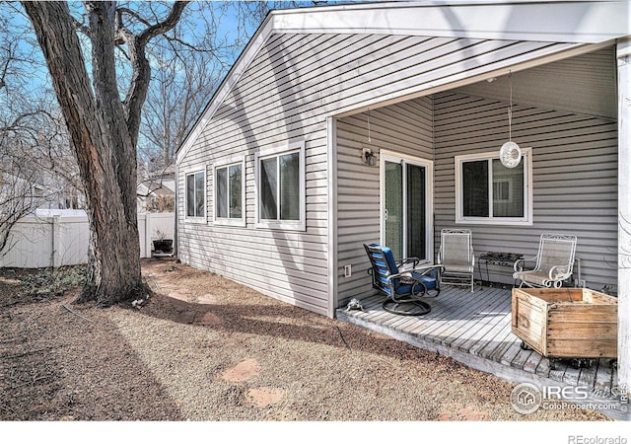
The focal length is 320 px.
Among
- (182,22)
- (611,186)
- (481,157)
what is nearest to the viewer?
(611,186)

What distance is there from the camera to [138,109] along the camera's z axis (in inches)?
244

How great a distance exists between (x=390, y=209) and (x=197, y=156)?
5.26m

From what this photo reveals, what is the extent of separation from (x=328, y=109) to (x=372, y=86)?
77cm

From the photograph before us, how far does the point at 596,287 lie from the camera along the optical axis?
4.77m

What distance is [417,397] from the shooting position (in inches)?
102

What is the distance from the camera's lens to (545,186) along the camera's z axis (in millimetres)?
5250

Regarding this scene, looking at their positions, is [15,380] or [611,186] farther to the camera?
[611,186]

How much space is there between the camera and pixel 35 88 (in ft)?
28.2

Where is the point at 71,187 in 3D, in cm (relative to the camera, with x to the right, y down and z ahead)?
(-833, -116, 1091)

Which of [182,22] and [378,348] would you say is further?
[182,22]

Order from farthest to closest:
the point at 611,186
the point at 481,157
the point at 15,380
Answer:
the point at 481,157 > the point at 611,186 > the point at 15,380

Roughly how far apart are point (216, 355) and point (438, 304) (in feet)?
9.99

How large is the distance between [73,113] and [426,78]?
4.61m

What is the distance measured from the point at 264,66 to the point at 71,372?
518 cm

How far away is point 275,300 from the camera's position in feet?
18.1

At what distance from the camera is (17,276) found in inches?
275

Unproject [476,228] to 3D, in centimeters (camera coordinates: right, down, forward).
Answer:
(305, 12, 604)

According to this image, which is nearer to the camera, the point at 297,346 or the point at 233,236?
the point at 297,346

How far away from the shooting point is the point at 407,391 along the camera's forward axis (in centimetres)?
267

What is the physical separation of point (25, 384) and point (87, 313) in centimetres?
214

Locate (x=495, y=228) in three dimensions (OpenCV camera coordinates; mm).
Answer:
(3280, 117, 5824)

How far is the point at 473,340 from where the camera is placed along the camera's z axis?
10.7 feet
